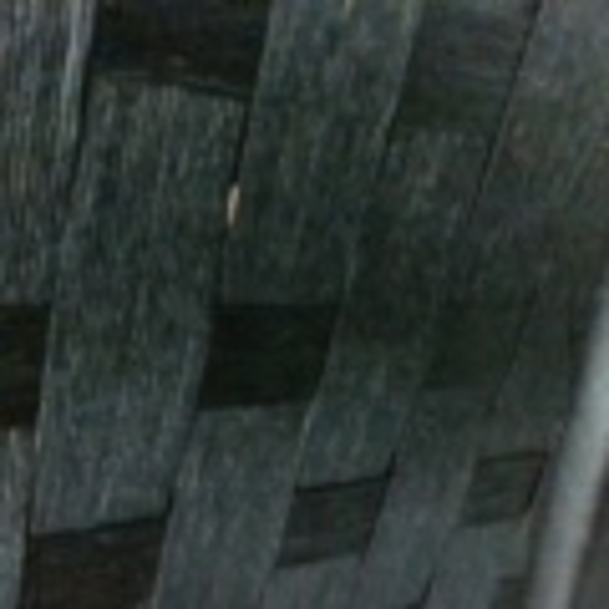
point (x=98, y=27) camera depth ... 0.147 metres
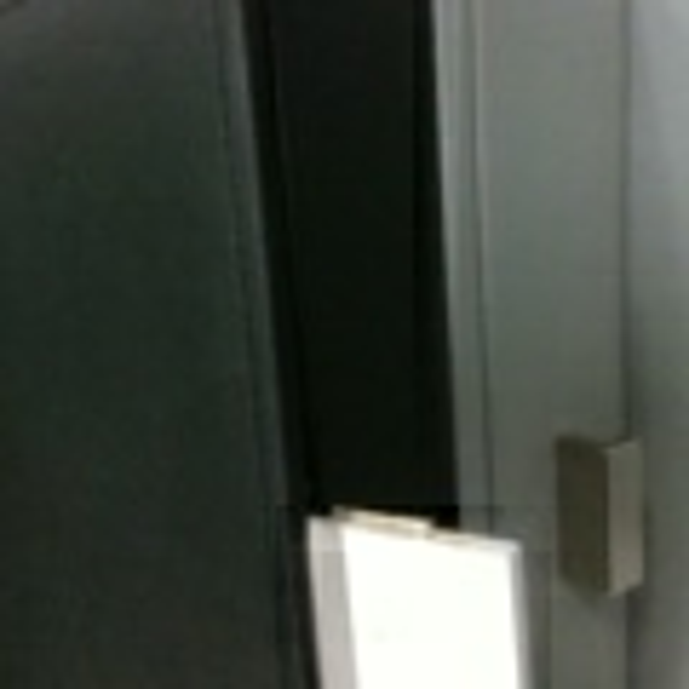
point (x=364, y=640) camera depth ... 0.148 metres
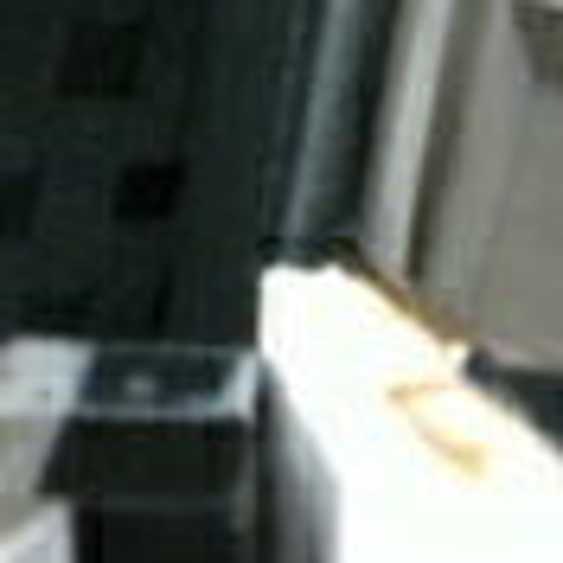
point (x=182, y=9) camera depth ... 0.386 metres
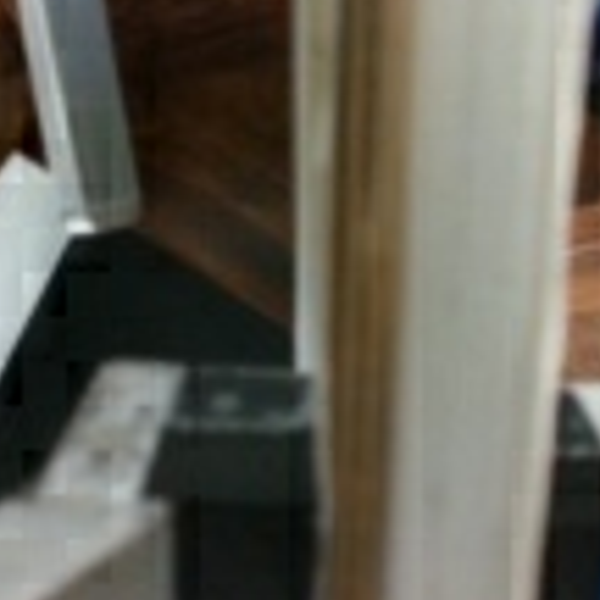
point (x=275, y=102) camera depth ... 0.378 metres
